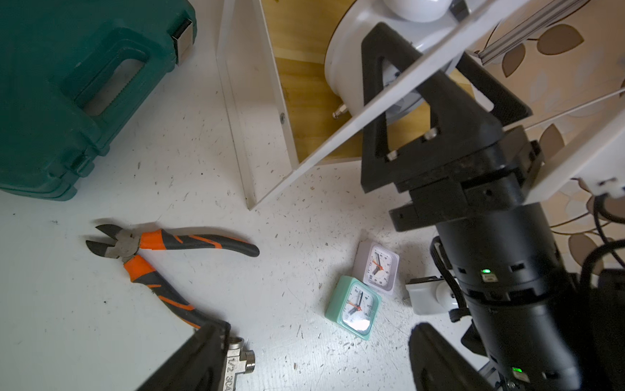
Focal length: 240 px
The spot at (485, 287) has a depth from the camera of 137 millimetres.
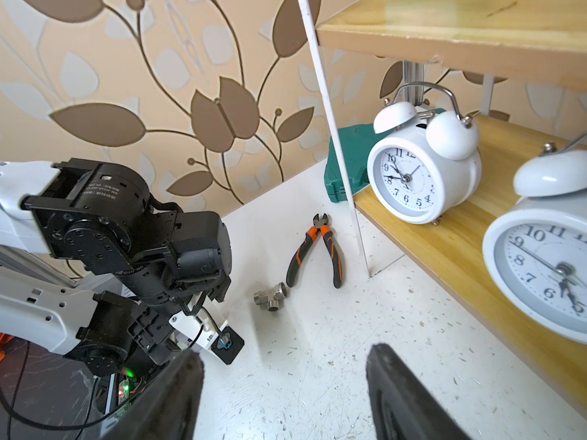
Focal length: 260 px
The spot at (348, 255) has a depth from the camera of 452 millimetres.
